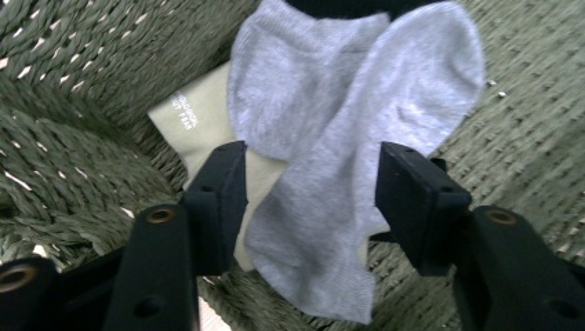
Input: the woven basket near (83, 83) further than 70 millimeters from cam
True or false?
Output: True.
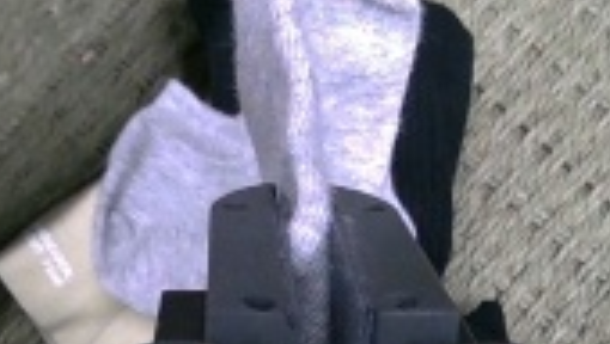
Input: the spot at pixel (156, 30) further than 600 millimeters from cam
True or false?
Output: False.
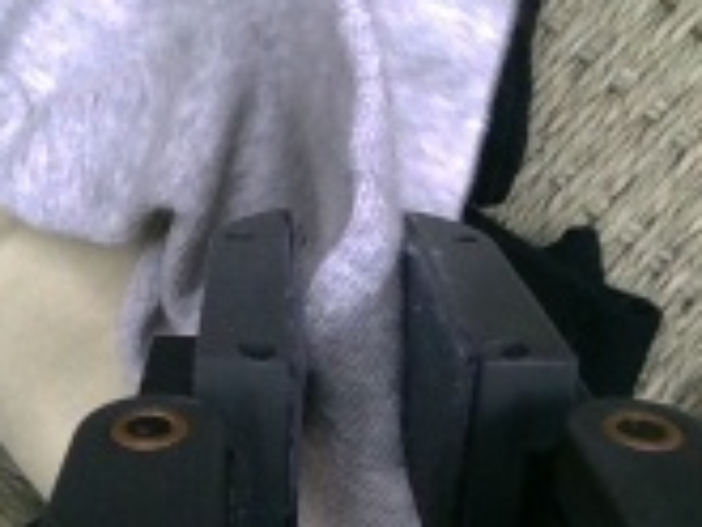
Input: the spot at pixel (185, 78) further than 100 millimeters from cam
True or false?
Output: True.
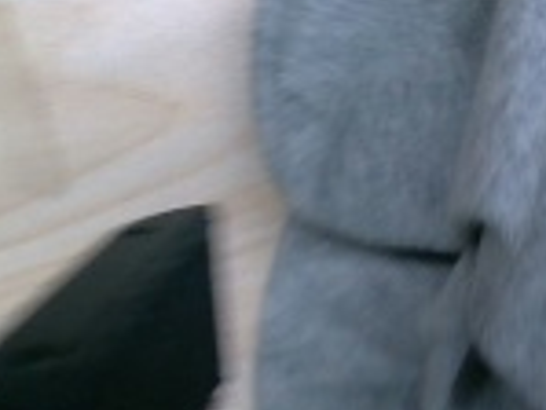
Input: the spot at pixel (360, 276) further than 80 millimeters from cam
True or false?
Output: True.
